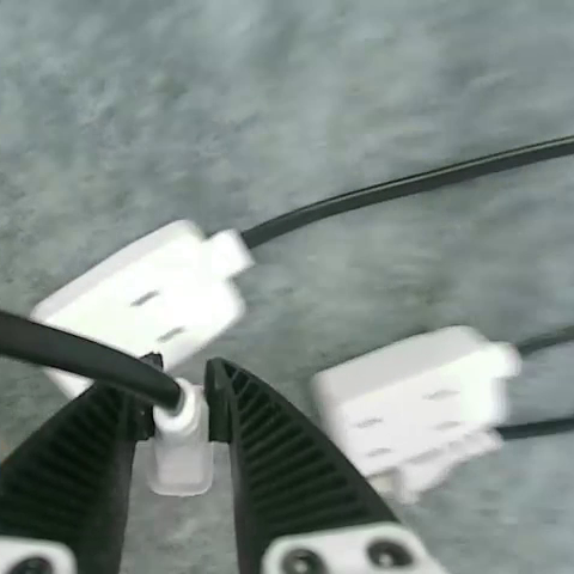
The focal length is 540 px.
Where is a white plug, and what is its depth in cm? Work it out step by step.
Position in the image: (162, 295)
Endpoints: (119, 252), (188, 357)
Apparent span = √((188 - 119)² + (357 - 252)²) = 126 px
Physical span ≈ 3.2 cm
Distance from the camera = focal length · physical span / apparent span = 540 · 3.2 / 126 = 13.7 cm
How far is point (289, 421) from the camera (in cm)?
10.9
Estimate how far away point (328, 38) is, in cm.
12.5
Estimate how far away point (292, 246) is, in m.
0.145
